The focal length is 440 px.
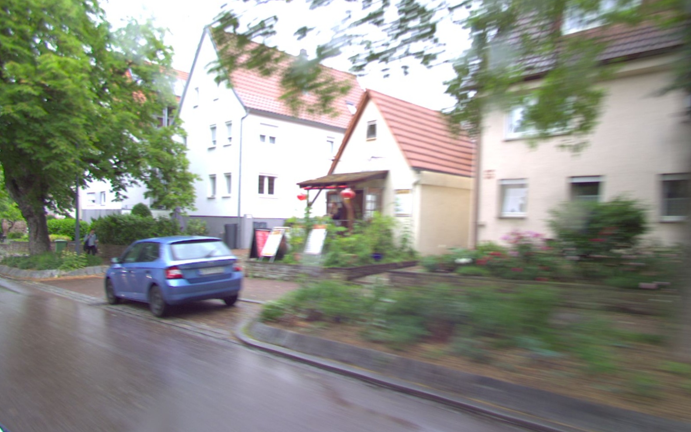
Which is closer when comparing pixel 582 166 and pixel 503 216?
pixel 582 166

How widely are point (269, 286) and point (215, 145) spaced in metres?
14.1

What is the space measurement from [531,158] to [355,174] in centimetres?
585

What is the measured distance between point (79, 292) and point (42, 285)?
319cm

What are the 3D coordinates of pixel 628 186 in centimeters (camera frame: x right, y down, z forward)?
(676, -67, 1030)

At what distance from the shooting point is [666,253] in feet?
26.0

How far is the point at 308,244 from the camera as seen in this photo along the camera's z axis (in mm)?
12516

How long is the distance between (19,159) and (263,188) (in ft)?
41.9

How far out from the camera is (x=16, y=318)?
810 centimetres

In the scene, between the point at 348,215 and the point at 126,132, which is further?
the point at 126,132

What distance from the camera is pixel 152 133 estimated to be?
1920 centimetres

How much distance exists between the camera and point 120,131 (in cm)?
1735

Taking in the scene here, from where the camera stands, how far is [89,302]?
10195 mm

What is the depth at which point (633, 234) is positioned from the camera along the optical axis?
762cm

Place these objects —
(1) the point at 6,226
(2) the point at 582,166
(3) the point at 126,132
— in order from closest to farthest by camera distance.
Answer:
1. (2) the point at 582,166
2. (3) the point at 126,132
3. (1) the point at 6,226

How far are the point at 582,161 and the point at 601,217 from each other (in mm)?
3506

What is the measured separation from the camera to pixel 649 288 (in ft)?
21.8

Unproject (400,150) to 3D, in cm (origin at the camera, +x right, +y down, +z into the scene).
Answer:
(184, -213, 1460)

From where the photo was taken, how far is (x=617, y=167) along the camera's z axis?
10.5 meters

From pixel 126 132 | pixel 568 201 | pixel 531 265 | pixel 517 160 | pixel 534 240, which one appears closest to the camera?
pixel 531 265

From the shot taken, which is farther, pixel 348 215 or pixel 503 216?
pixel 348 215

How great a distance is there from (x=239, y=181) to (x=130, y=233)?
17.5 ft

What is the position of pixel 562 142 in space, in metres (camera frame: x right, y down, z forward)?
(5.71, -1.88, 11.38)
